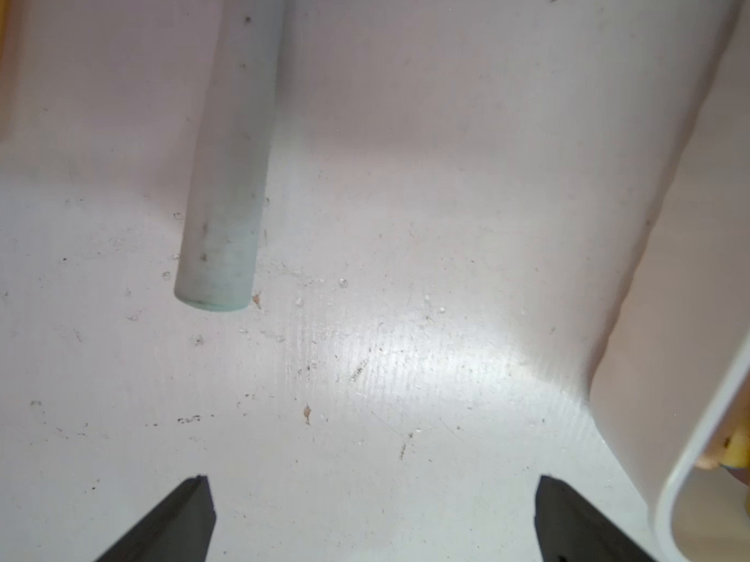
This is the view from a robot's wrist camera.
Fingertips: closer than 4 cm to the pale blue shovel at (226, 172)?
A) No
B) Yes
A
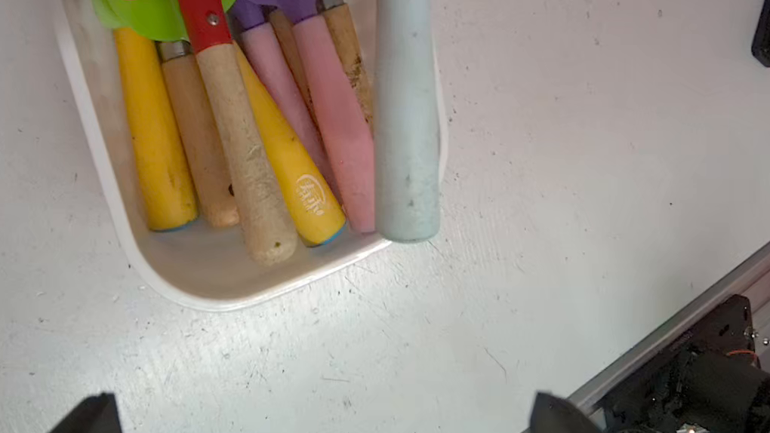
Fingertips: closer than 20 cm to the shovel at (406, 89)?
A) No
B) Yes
B
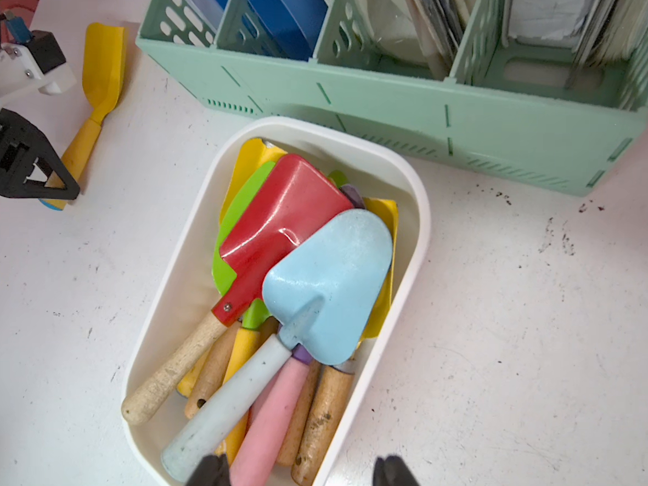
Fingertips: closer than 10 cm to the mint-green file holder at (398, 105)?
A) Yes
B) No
B
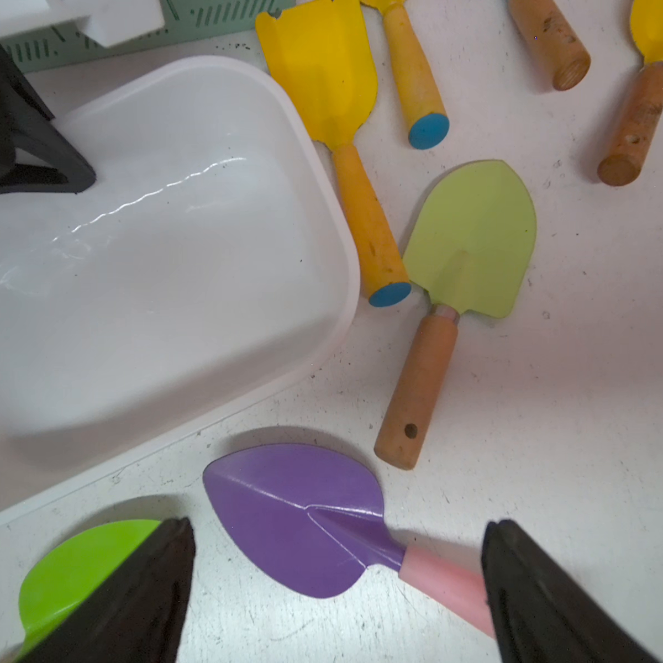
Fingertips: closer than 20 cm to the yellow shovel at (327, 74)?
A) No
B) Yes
A
